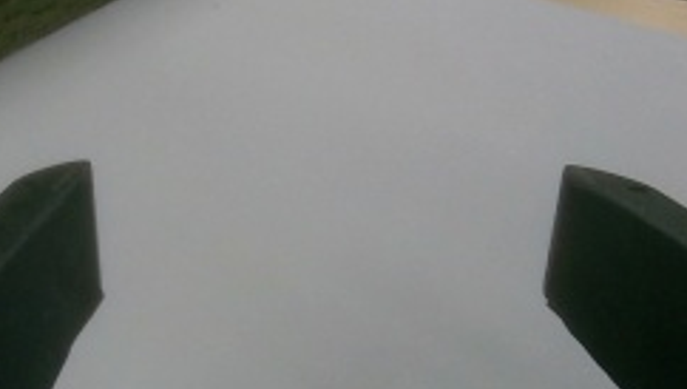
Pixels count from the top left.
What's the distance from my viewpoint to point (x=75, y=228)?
0.085 meters
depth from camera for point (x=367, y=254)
0.286 meters
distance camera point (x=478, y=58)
0.404 meters
